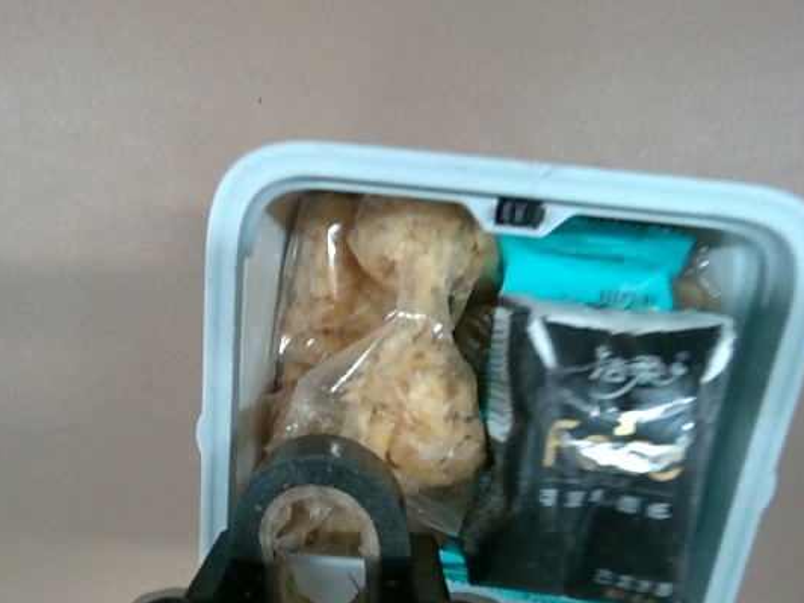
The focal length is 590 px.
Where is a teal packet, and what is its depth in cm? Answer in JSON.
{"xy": [585, 265], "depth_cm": 17.0}
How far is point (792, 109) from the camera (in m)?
0.24
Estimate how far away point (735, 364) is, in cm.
16.0
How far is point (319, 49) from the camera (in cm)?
23.7
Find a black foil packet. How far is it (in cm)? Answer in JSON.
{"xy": [608, 455], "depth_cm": 16.0}
